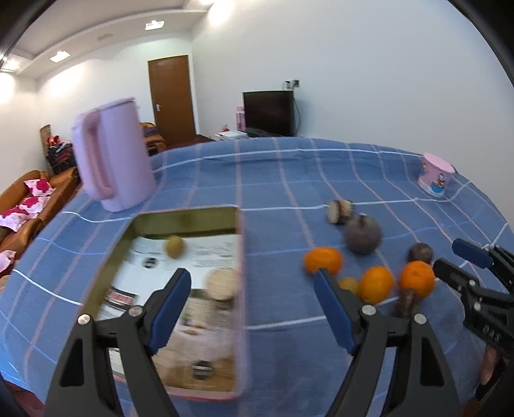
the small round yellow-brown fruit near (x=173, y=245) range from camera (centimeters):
22
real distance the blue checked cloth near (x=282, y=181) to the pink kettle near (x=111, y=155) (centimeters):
33
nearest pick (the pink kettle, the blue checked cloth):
pink kettle
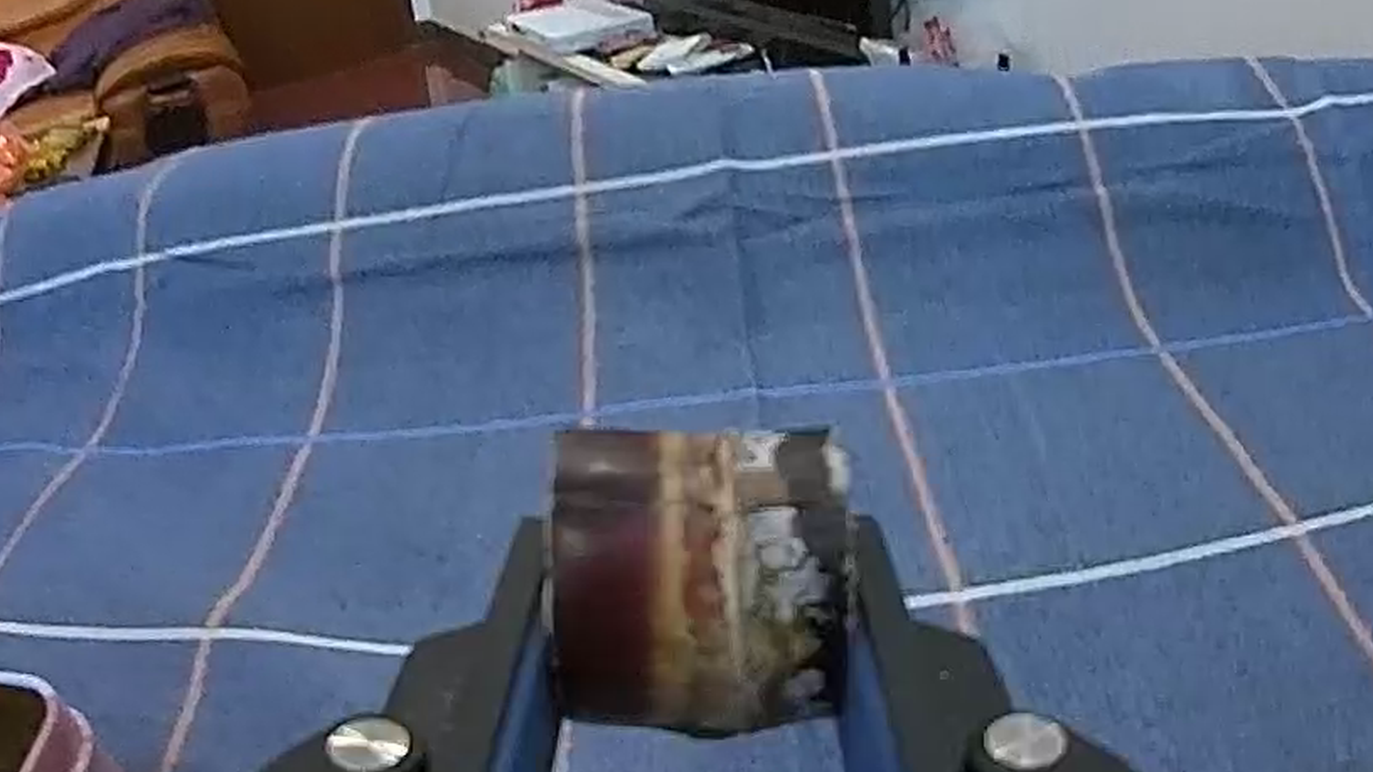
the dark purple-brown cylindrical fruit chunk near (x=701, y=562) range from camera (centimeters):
10
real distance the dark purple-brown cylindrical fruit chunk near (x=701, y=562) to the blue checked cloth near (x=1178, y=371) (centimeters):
24
